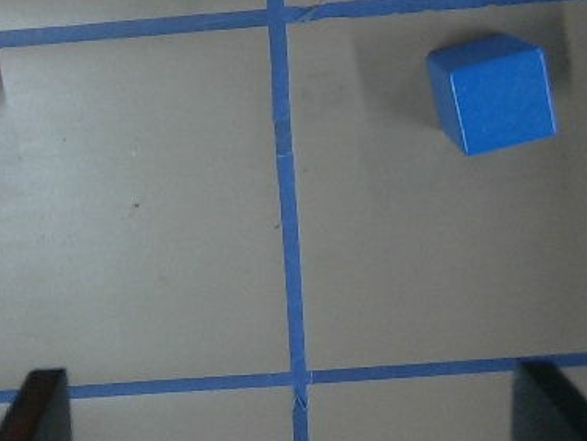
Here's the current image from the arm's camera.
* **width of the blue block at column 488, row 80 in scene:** 6.0 centimeters
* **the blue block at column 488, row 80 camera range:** 37.5 centimeters
